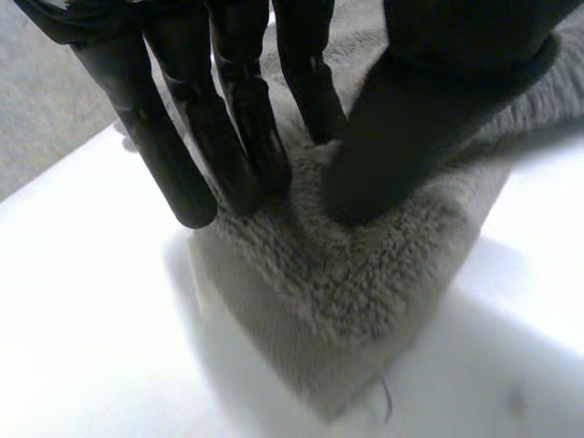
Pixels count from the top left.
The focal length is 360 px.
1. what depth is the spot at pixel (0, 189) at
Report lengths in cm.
About 49.4 cm.
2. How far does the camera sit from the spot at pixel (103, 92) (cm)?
About 52.3 cm.
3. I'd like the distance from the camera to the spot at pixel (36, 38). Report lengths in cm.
About 46.5 cm.
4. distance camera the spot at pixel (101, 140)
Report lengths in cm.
About 47.2 cm.
